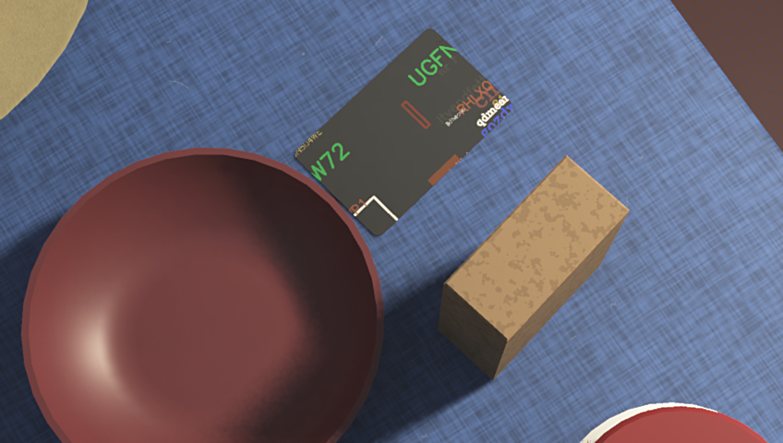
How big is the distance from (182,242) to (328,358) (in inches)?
3.25

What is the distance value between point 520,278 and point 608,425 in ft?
0.234

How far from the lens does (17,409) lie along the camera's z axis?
0.685 metres

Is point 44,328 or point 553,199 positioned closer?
point 553,199

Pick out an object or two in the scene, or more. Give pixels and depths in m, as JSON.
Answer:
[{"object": "bowl", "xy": [203, 307], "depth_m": 0.692}, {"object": "box", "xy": [529, 267], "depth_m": 0.603}]

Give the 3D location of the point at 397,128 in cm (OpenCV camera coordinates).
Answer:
(0.3, -4.1, 71.5)

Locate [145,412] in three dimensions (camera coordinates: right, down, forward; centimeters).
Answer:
(-10.4, 8.0, 67.9)

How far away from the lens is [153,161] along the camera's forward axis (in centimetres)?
67.8

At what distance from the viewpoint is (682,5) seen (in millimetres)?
1728

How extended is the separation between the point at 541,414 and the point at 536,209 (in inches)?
4.53

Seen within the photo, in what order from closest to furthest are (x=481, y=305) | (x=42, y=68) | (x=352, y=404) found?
(x=481, y=305)
(x=352, y=404)
(x=42, y=68)

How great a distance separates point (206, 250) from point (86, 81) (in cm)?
9.7

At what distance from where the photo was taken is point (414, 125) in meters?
0.715

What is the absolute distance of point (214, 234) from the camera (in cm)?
69.8

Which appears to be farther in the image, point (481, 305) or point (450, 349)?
point (450, 349)

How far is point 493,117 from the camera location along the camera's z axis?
716 mm

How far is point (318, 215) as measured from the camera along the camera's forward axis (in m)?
0.681

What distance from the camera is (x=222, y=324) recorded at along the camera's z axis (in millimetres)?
690
